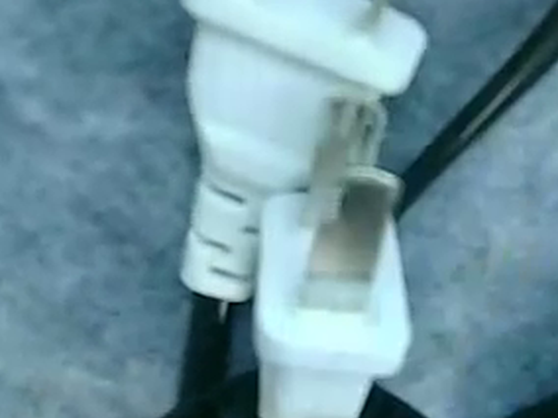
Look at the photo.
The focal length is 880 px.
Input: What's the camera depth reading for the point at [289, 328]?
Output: 8.1 centimetres or so.
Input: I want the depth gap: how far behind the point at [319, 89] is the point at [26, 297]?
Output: The gap is 2.6 centimetres.
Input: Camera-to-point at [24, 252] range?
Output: Its depth is about 11.2 centimetres.
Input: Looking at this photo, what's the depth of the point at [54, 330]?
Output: The depth is 11.6 centimetres.
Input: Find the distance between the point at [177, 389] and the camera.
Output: 11.9 centimetres or so.
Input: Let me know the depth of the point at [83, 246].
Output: Roughly 11.1 centimetres from the viewpoint.
